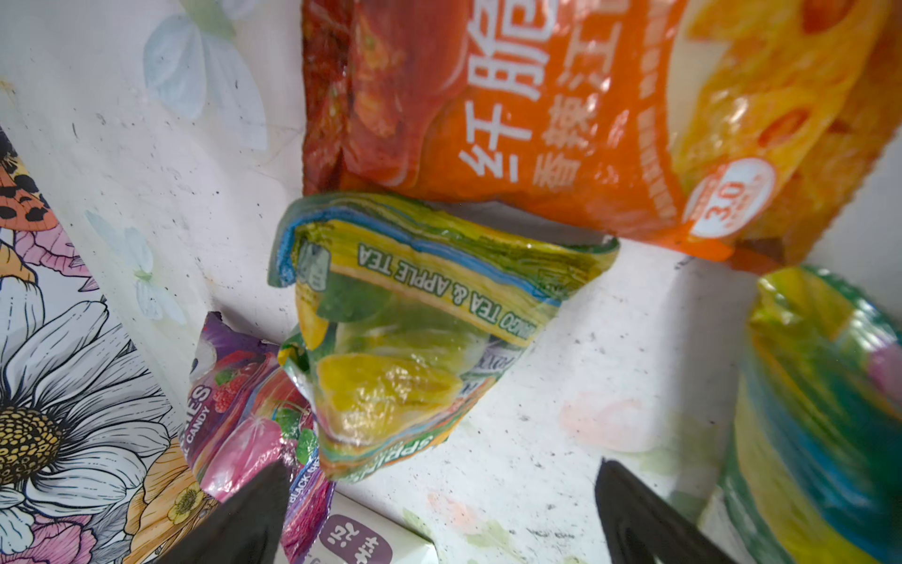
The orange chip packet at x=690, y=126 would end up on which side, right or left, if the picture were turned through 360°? right
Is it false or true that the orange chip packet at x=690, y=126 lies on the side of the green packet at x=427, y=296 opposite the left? true
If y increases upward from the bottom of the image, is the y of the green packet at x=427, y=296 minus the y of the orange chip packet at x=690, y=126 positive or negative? negative
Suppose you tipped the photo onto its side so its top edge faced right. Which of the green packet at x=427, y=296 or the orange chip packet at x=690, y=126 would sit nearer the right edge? the orange chip packet
